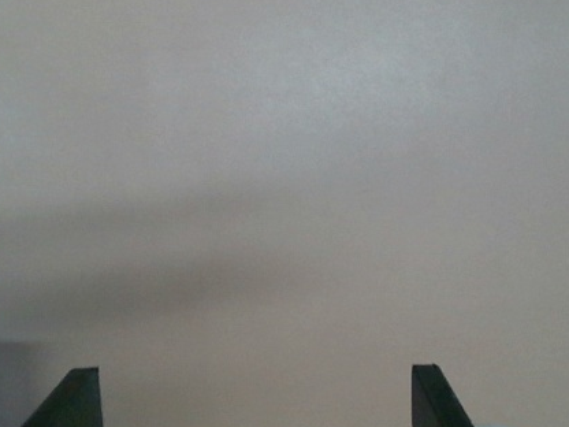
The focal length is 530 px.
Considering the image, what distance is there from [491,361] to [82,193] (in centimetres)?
55.4

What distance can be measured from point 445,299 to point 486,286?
2.13 inches

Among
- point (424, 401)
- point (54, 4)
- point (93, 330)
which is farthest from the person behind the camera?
point (93, 330)

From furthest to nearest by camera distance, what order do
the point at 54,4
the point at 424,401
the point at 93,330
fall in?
1. the point at 93,330
2. the point at 54,4
3. the point at 424,401

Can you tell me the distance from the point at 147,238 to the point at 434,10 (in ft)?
1.444

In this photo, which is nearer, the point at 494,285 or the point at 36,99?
the point at 36,99

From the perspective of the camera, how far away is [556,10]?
613 millimetres

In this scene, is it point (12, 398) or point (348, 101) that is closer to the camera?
point (348, 101)

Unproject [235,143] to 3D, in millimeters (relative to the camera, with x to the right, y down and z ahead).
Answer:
(-58, -85, 632)

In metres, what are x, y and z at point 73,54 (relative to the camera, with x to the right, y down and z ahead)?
(-0.248, -0.187, 0.611)

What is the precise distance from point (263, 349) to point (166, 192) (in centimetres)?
23.1

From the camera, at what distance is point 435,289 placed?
668mm

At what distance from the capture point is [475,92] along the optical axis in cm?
62.7

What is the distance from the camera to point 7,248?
2.124 ft

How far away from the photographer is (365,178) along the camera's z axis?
643mm

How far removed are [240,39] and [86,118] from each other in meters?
0.204

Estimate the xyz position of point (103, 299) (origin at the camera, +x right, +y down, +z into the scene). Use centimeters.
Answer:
(-22.3, 10.5, 66.0)

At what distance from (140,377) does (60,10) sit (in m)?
0.454

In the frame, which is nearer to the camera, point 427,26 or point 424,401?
point 424,401

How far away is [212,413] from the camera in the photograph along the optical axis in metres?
0.689

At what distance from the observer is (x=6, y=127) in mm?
623

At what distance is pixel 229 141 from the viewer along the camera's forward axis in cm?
63.2

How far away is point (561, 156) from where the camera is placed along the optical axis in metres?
0.643
